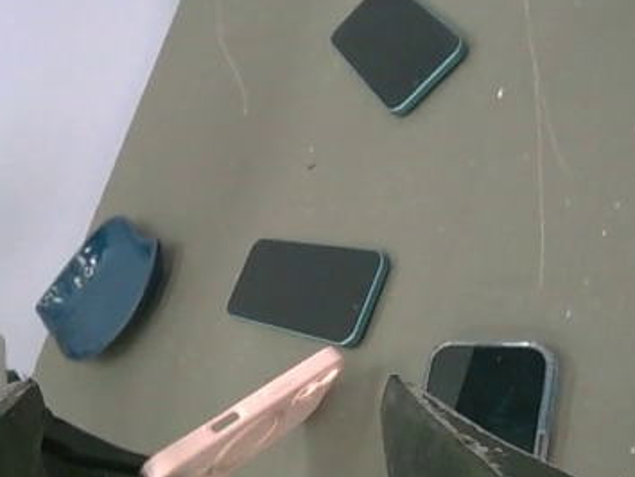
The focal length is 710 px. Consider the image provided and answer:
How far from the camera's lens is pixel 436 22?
55.5 centimetres

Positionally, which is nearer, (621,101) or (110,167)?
(621,101)

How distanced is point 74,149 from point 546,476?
852 mm

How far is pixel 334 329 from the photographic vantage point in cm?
48.6

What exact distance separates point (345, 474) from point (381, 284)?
128mm

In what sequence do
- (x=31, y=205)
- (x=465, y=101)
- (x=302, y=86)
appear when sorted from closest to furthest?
1. (x=465, y=101)
2. (x=302, y=86)
3. (x=31, y=205)

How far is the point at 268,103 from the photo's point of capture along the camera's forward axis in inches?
26.80

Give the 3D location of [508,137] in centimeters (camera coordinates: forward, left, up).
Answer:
(47.3, -12.0, 6.4)

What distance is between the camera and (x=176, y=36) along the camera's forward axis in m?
0.890

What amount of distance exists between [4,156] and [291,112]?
1.245ft

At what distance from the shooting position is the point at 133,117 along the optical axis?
92.0 cm

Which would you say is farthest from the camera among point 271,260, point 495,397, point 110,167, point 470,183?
point 110,167

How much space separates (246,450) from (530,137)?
261 mm

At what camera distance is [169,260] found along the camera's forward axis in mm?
677

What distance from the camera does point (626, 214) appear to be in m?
0.398

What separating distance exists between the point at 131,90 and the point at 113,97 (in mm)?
28

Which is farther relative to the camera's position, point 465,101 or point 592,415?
point 465,101

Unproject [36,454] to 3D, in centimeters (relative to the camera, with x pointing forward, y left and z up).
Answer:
(13.4, 5.7, -4.4)

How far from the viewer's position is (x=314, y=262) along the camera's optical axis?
0.529m

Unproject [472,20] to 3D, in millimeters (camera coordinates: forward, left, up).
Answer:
(542, -111, 157)

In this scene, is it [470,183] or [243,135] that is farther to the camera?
[243,135]

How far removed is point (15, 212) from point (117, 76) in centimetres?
22.6

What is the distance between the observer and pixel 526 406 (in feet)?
1.225
